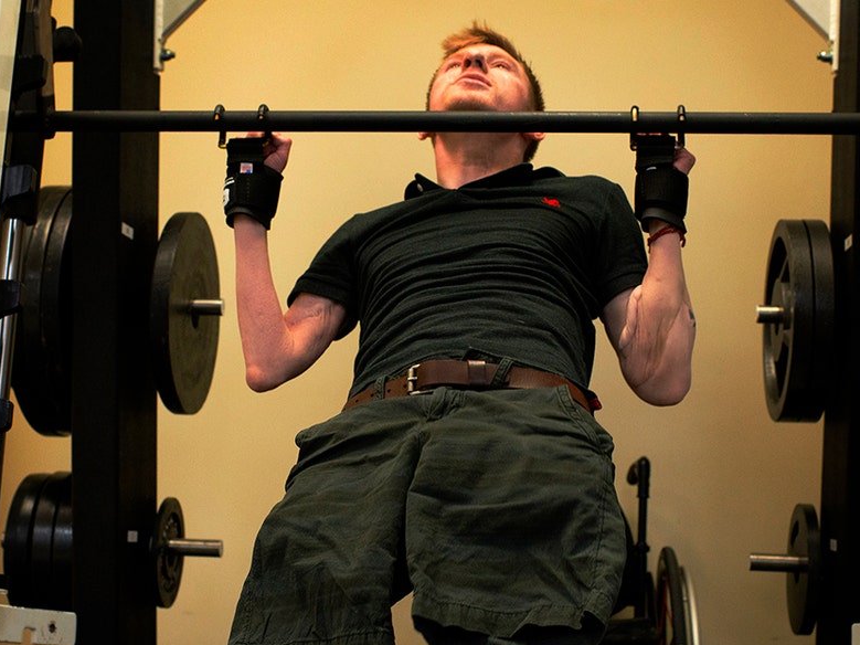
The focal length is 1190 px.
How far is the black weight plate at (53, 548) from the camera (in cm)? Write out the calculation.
Endpoints: (53, 472), (54, 608)
True size ≈ 27.9 cm
Size in pixels = √((54 - 53)² + (608 - 472)²) = 136 px
Depth = focal length · true size / size in pixels = 1190 · 27.9 / 136 = 244.1 cm
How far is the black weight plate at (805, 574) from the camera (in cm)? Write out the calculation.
Endpoints: (806, 503), (802, 635)
True size ≈ 27.6 cm
Size in pixels = √((806 - 802)² + (635 - 503)²) = 132 px
Depth = focal length · true size / size in pixels = 1190 · 27.6 / 132 = 248.8 cm
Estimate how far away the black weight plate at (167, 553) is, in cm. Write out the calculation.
Endpoints: (169, 497), (166, 609)
True size ≈ 23.7 cm
Size in pixels = √((169 - 166)² + (609 - 497)²) = 112 px
Depth = focal length · true size / size in pixels = 1190 · 23.7 / 112 = 251.8 cm
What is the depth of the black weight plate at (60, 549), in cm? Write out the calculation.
Endpoints: (61, 472), (62, 609)
True size ≈ 28.1 cm
Size in pixels = √((62 - 61)² + (609 - 472)²) = 137 px
Depth = focal length · true size / size in pixels = 1190 · 28.1 / 137 = 244.1 cm
